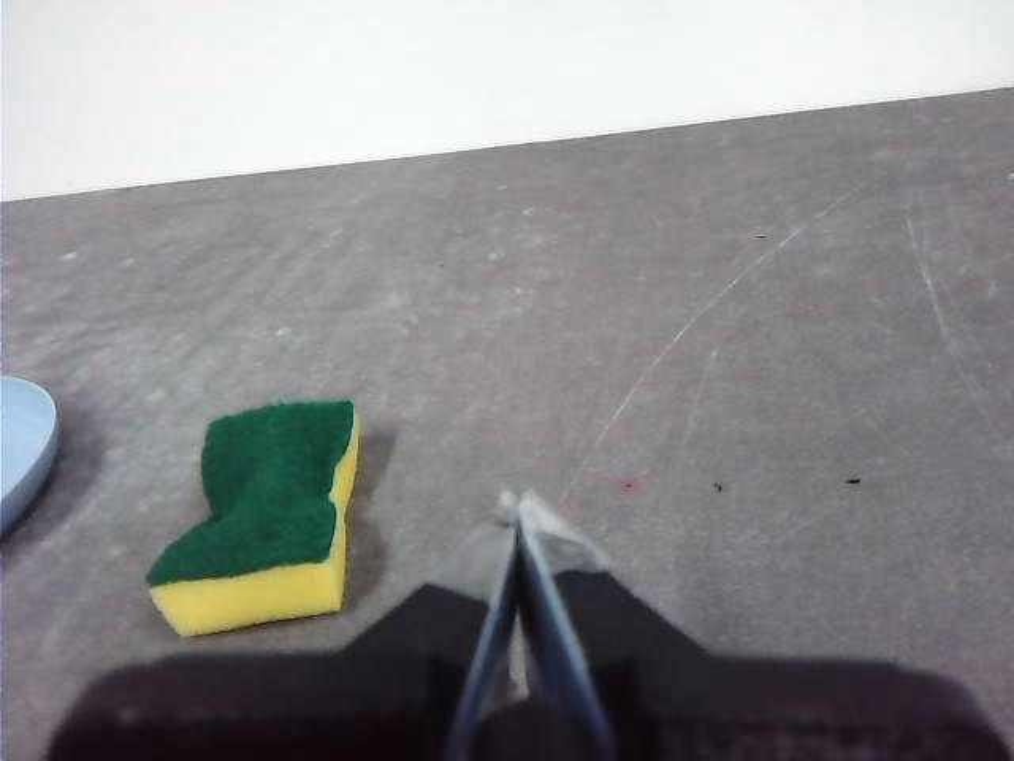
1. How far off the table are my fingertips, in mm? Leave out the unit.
123
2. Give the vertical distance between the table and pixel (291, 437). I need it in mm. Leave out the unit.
35
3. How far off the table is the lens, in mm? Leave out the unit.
215
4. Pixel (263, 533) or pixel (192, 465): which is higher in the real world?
pixel (263, 533)
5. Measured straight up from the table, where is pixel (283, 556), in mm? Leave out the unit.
31
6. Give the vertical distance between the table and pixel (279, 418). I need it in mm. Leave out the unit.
38
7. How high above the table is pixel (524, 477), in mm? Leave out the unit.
0
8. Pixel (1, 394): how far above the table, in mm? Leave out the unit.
25
